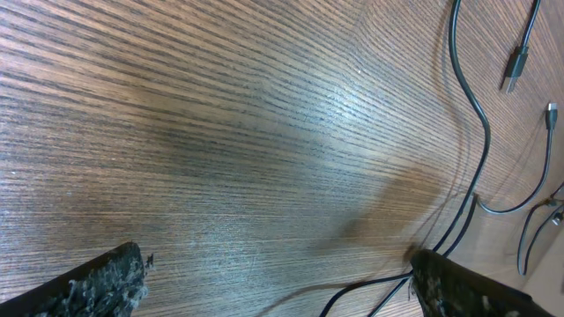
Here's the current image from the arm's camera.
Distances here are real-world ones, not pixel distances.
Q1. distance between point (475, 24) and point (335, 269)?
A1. ~0.181 m.

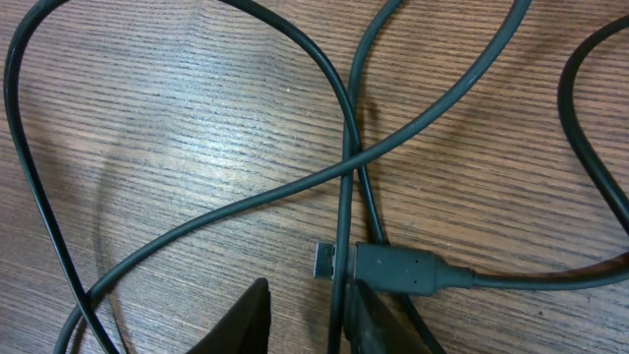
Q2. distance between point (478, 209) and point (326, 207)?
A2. ~0.051 m.

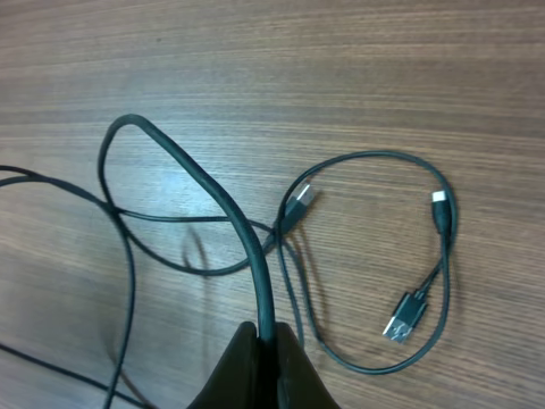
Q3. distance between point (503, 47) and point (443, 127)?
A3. ~0.067 m.

